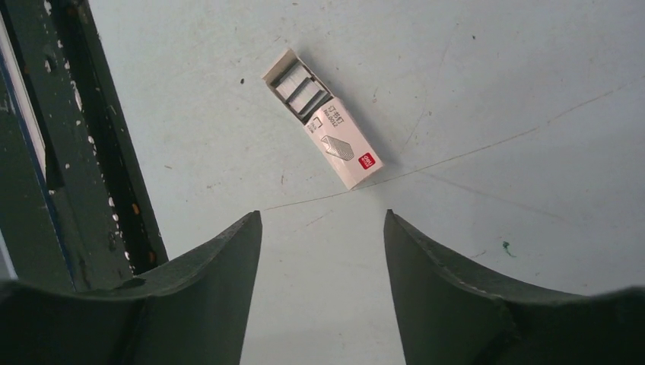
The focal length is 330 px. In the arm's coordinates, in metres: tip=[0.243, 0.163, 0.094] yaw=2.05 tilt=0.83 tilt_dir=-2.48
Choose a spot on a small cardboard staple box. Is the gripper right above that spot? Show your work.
Small cardboard staple box: at (303, 94)
Spot straight below the gripper: (345, 197)
Offset right in the picture ≈ -0.028 m
Offset up in the picture ≈ 0.071 m
Picture right, in the arm's axes = (cos(yaw), sin(yaw)) = (cos(2.05), sin(2.05)) = (-0.461, 0.887)
Picture up, in the arm's axes = (-sin(yaw), cos(yaw)) = (-0.887, -0.461)
Move = offset right × picture right + offset up × picture up = -0.028 × (-0.461, 0.887) + 0.071 × (-0.887, -0.461) = (-0.050, -0.058) m
Goal = tip + move = (0.243, 0.163) + (-0.050, -0.058) = (0.193, 0.105) m
Length of the move = √((-0.050)² + (-0.058)²) = 0.077 m
Lined up (within 0.02 m)? 0.077 ≥ 0.02, so no
